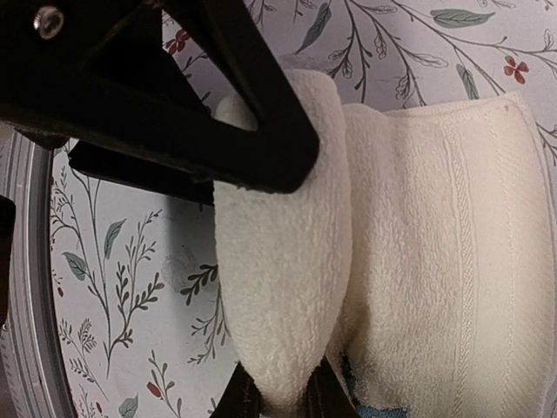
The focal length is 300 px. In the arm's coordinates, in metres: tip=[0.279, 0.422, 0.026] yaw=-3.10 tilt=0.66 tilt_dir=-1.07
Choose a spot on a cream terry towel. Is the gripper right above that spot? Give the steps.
Cream terry towel: at (444, 330)
Going straight down, the gripper lands at: (283, 358)
Error right in the picture ≈ 0.055 m
Error up in the picture ≈ 0.007 m
Picture right, in the arm's axes = (cos(yaw), sin(yaw)) = (cos(-3.10), sin(-3.10)) = (-0.999, -0.042)
Picture up, in the arm's axes = (-sin(yaw), cos(yaw)) = (0.042, -0.999)
Move = error right × picture right + error up × picture up = 0.055 × (-0.999, -0.042) + 0.007 × (0.042, -0.999) = (-0.055, -0.009) m
Target = tip + move = (0.279, 0.422) + (-0.055, -0.009) = (0.224, 0.413) m
Length of the move = √((-0.055)² + (-0.009)²) = 0.056 m
Lined up (within 0.02 m)? 0.056 ≥ 0.02, so no
